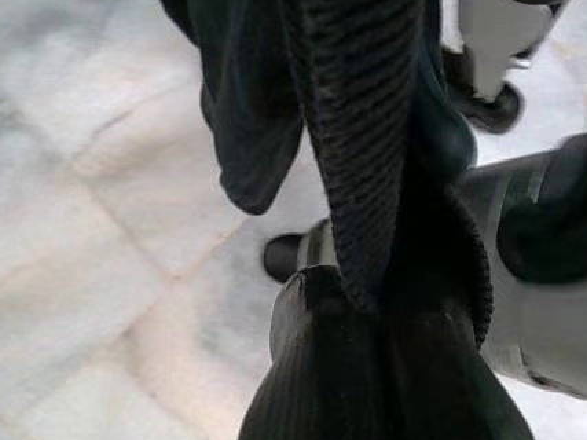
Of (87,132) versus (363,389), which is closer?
(363,389)

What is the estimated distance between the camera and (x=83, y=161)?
27.79 inches

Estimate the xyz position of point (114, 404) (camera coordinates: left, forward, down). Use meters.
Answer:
(0.221, 0.684, 0.229)

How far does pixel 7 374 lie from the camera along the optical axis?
68.0 centimetres

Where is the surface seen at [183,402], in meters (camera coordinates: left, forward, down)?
(0.137, 0.689, 0.228)

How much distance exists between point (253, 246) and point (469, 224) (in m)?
0.617

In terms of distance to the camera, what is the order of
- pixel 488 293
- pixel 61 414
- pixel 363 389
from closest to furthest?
1. pixel 363 389
2. pixel 488 293
3. pixel 61 414

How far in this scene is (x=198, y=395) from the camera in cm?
69.0

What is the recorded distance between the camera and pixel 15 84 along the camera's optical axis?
0.709 meters

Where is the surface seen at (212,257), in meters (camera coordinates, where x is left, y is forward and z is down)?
(0.101, 0.704, 0.048)

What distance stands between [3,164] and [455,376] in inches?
29.31

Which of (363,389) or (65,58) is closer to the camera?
(363,389)

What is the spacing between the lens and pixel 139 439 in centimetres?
68.2

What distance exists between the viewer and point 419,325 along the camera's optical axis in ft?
0.218

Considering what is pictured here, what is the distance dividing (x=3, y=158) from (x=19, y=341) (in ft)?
0.735

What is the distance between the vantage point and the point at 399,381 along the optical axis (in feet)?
0.199

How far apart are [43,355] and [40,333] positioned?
2.7cm

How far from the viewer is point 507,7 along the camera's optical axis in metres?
0.425

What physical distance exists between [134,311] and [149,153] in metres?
0.198

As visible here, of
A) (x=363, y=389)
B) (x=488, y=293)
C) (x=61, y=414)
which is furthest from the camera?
(x=61, y=414)

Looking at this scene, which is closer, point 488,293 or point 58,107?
point 488,293

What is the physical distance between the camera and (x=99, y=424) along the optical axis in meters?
0.681

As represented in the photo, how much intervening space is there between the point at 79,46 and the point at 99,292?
0.306 metres
